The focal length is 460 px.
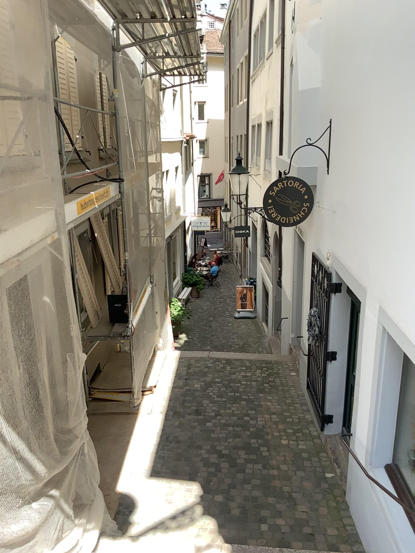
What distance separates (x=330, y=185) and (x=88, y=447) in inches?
138

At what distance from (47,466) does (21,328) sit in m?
1.03

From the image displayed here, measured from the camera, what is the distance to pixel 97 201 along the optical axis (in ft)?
15.4

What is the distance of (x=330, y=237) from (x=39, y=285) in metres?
3.12

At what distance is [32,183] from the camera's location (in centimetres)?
277

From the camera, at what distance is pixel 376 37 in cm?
348

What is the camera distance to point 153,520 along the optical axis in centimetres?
432

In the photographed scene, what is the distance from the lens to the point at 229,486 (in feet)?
15.9

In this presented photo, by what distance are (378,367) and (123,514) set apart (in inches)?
108

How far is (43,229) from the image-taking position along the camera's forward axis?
298 centimetres

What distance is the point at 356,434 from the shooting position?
13.8 feet

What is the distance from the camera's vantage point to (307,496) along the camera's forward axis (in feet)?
15.3

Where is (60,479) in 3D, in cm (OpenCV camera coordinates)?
(-106, 146, 330)

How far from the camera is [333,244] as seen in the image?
190 inches

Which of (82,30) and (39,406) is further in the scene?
(82,30)

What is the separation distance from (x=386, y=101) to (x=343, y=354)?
7.94 ft

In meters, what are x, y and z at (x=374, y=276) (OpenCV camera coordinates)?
(1.29, 0.01, 3.60)

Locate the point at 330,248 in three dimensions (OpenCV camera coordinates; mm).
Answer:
(1305, -282, 4914)

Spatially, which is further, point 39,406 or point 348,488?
point 348,488

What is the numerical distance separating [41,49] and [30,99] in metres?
0.49
